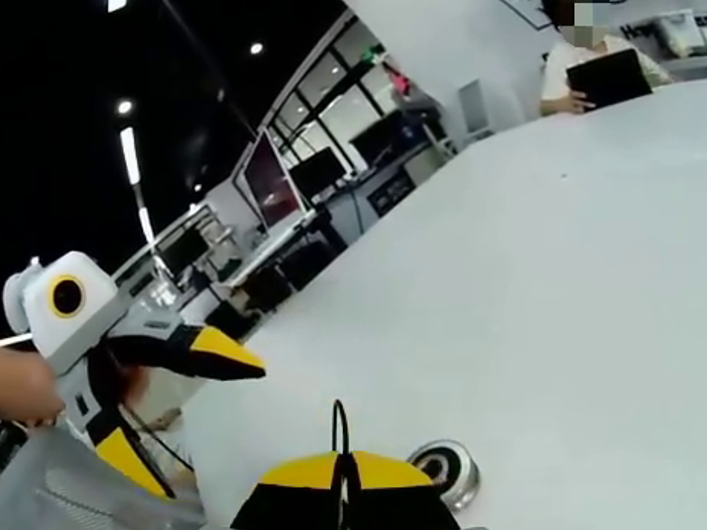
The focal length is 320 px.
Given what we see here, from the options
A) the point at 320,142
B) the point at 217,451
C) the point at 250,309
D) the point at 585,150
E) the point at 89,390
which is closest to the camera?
the point at 89,390

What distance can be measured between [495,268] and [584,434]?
0.669ft

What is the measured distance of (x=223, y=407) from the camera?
0.384 metres

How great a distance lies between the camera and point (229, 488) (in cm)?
22.4

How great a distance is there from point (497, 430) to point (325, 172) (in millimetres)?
2771

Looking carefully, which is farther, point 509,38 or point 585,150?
point 509,38

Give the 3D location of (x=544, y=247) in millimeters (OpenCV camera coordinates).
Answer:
(186, -20, 275)

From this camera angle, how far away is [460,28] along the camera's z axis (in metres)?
1.675

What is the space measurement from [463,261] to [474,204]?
0.188m

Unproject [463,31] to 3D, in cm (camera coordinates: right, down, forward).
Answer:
(75.5, -161.7, 168.3)

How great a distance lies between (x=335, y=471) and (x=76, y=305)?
18.7 cm

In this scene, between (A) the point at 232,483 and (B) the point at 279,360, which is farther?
(B) the point at 279,360

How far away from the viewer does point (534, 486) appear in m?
0.108

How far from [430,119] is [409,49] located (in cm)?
59.6

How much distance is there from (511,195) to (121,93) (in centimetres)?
289.3

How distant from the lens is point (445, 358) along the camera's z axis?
0.765 ft

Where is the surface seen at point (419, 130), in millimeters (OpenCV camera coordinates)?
(534, -1094, 2407)

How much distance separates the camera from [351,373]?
0.953 feet

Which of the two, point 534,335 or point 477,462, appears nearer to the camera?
point 477,462

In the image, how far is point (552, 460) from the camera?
0.114m

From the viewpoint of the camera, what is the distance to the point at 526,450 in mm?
129

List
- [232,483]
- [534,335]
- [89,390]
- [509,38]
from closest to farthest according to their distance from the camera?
[89,390], [534,335], [232,483], [509,38]

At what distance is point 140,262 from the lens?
4341 millimetres
